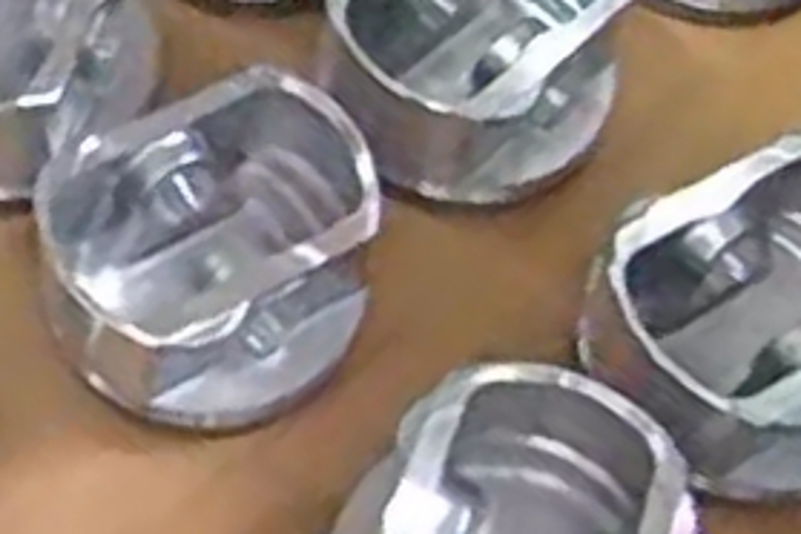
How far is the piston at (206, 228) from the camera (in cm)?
49.4
